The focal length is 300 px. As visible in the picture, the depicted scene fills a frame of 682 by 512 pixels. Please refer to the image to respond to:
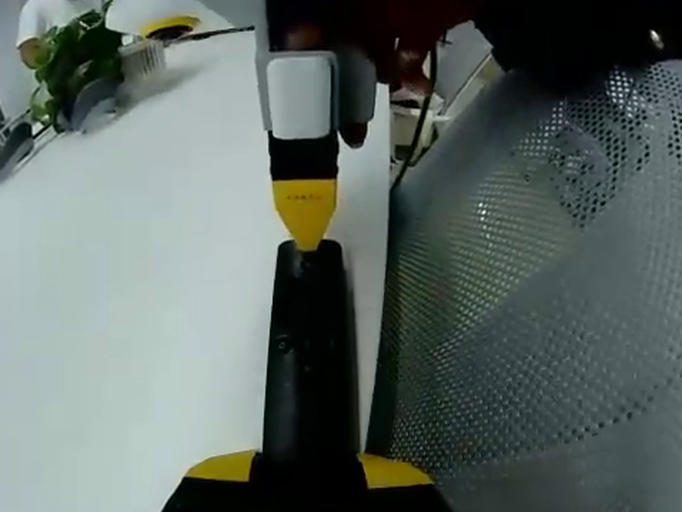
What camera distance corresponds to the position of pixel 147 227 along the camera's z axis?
19.0cm

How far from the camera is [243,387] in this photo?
0.125 meters

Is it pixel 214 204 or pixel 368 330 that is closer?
pixel 368 330

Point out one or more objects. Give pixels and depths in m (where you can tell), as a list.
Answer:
- seated person [52, 9]
- white table [96, 307]: 0.144 m
- grey mesh chair [552, 338]
- black remote control [304, 365]: 0.115 m
- potted plant [76, 57]

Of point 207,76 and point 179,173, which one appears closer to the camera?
point 179,173

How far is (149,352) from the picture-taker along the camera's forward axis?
130 mm

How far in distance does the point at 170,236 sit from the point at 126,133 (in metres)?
0.264

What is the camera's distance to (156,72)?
1.365 feet

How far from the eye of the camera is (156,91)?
431 mm

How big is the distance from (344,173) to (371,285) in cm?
11.0

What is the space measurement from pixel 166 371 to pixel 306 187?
0.369 feet

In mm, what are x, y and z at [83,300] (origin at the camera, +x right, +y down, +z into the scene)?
(-172, 22, 146)

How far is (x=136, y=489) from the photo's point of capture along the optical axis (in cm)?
8.3

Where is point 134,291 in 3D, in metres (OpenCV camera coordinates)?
(-0.127, 0.018, 0.154)

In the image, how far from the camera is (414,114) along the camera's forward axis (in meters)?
0.828

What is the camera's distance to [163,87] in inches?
17.52

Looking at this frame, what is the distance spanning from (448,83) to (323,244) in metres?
0.953

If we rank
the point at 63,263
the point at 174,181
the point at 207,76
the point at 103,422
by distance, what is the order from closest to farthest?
the point at 103,422 < the point at 63,263 < the point at 174,181 < the point at 207,76
